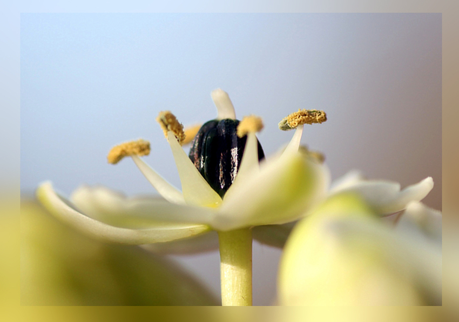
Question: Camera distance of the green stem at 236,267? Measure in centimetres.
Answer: ~5.6 cm

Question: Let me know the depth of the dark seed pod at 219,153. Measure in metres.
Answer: ~0.061 m

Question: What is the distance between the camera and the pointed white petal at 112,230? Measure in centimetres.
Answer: ~5.3 cm

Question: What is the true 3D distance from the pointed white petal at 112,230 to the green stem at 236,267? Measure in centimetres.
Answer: ~1.1 cm

